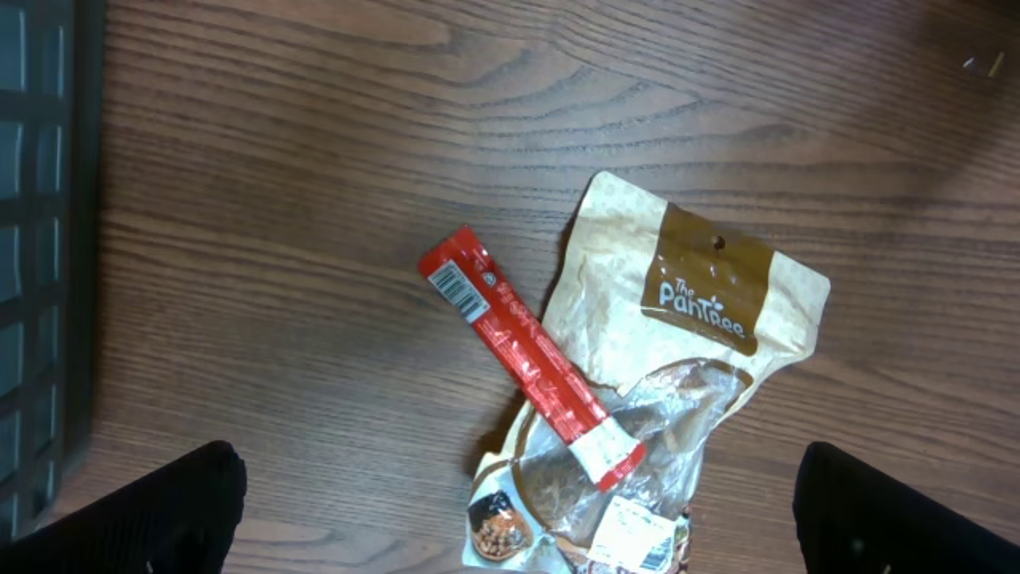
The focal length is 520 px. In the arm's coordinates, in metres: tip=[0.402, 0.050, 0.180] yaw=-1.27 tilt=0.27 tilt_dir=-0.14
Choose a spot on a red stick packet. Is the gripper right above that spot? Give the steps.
Red stick packet: at (458, 268)
Spot straight below the gripper: (471, 281)
Error right in the image ≈ -0.007 m
Error up in the image ≈ 0.006 m
Image right, in the arm's axes = (cos(yaw), sin(yaw)) = (cos(-1.27), sin(-1.27)) = (0.296, -0.955)
Image up, in the arm's axes = (-sin(yaw), cos(yaw)) = (0.955, 0.296)
Move = error right × image right + error up × image up = -0.007 × (0.296, -0.955) + 0.006 × (0.955, 0.296) = (0.004, 0.008) m
New position = tip + move = (0.402, 0.050) + (0.004, 0.008) = (0.406, 0.058) m
Distance to move = √(0.004² + 0.008²) = 0.009 m
Lined up (within 0.02 m)? 0.009 < 0.02, so yes
